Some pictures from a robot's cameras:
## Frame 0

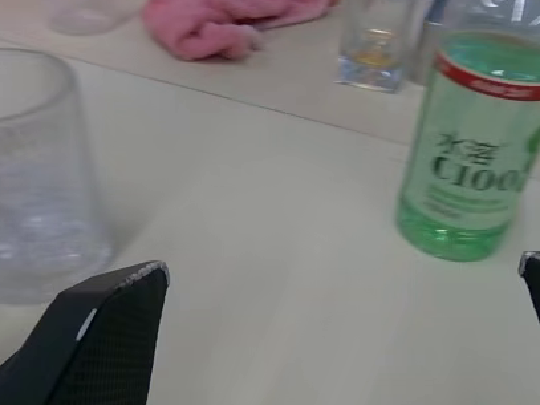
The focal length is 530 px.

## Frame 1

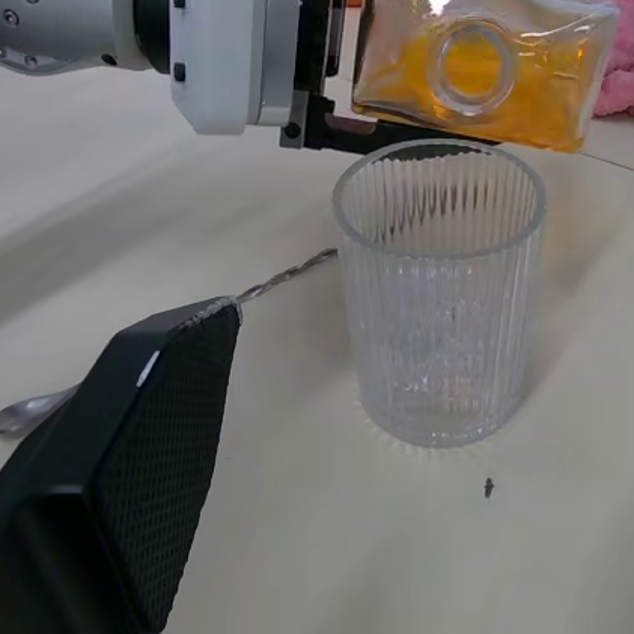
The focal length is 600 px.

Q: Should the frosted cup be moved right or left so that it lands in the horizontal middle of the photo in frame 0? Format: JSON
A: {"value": "right"}
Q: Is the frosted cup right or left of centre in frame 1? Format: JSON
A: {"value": "right"}
